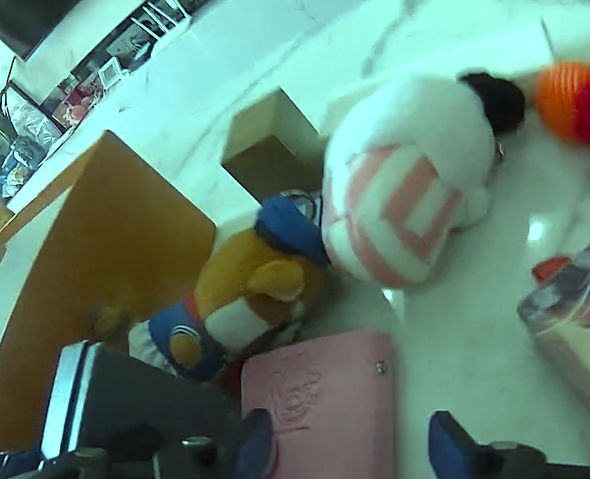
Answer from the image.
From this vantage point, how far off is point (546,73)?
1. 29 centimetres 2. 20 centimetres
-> 2
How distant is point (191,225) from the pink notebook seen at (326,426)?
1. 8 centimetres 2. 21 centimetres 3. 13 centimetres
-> 2
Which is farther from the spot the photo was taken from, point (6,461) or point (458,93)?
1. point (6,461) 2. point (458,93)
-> 2
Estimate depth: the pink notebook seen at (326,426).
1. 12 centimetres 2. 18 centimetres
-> 2
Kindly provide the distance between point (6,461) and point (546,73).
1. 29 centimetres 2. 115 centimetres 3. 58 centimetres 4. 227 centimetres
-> 1
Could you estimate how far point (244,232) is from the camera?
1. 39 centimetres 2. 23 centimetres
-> 2
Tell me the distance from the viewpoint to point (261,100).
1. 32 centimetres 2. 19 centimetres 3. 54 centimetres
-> 1
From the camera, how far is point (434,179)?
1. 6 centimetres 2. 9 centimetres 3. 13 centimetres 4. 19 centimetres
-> 4
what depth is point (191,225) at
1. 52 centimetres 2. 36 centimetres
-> 2
